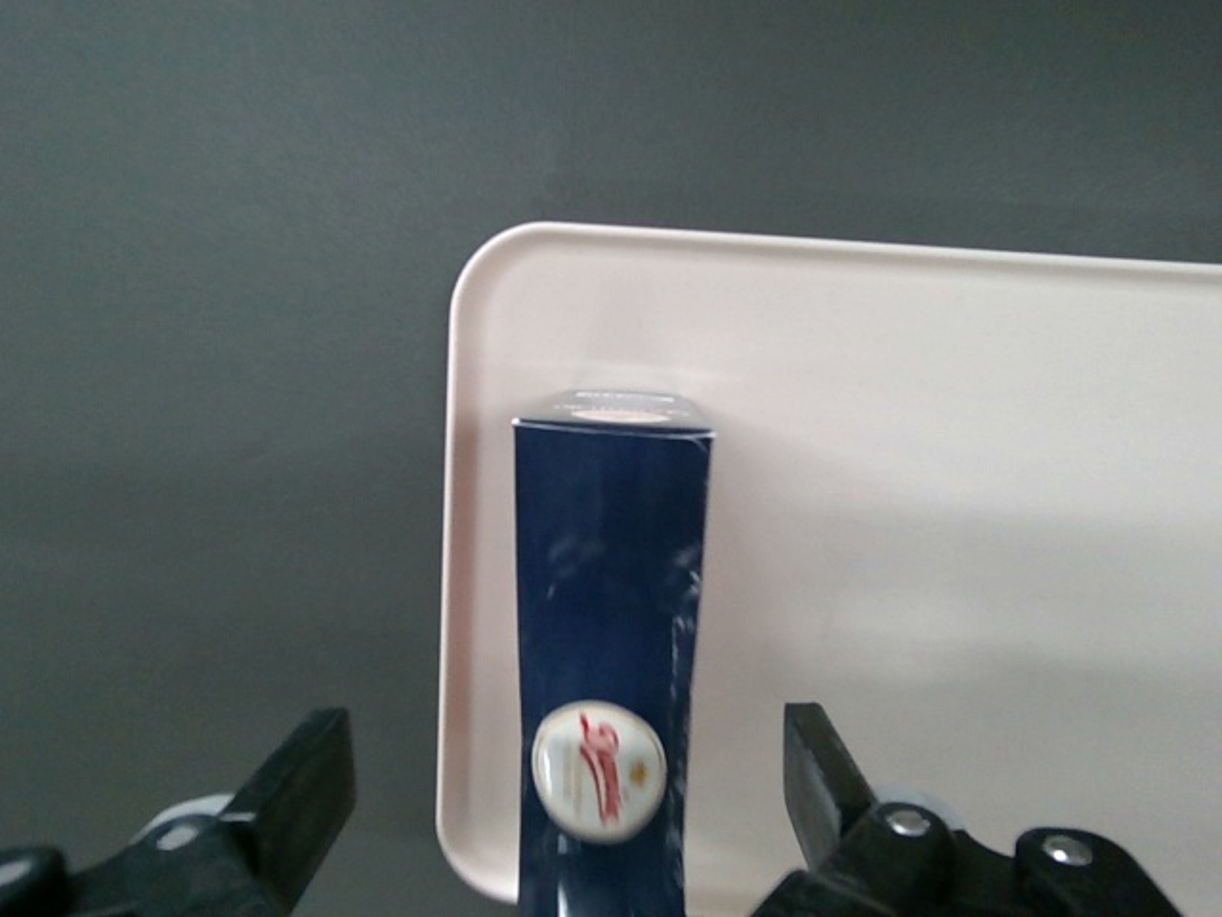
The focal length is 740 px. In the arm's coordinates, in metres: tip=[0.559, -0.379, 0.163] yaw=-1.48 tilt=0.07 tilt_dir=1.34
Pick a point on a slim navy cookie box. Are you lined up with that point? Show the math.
Slim navy cookie box: pixel (611, 648)
Where the gripper would land: (590, 609)
Error right in the image: about 0.007 m
Error up in the image: about -0.013 m
Image right, in the arm's axes = (cos(yaw), sin(yaw)) = (cos(-1.48), sin(-1.48)) = (0.091, -0.996)
Image up, in the arm's axes = (-sin(yaw), cos(yaw)) = (0.996, 0.091)
Move = error right * image right + error up * image up = 0.007 * (0.091, -0.996) + (-0.013) * (0.996, 0.091) = (-0.012, -0.008) m
Goal = tip + move = (0.559, -0.379) + (-0.012, -0.008) = (0.547, -0.387) m
Length of the move = sqrt((-0.012)^2 + (-0.008)^2) = 0.014 m
Lined up (within 0.02 m)? 0.014 < 0.02, so yes
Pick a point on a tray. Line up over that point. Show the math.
Tray: pixel (915, 440)
Where the gripper would land: (590, 609)
Error right in the image: about 0.123 m
Error up in the image: about 0.042 m
Image right, in the arm's axes = (cos(yaw), sin(yaw)) = (cos(-1.48), sin(-1.48)) = (0.091, -0.996)
Image up, in the arm's axes = (-sin(yaw), cos(yaw)) = (0.996, 0.091)
Move = error right * image right + error up * image up = 0.123 * (0.091, -0.996) + 0.042 * (0.996, 0.091) = (0.053, -0.119) m
Goal = tip + move = (0.559, -0.379) + (0.053, -0.119) = (0.612, -0.498) m
Length of the move = sqrt(0.053^2 + (-0.119)^2) = 0.130 m
Lined up already (within 0.02 m)? 0.130 >= 0.02, so no
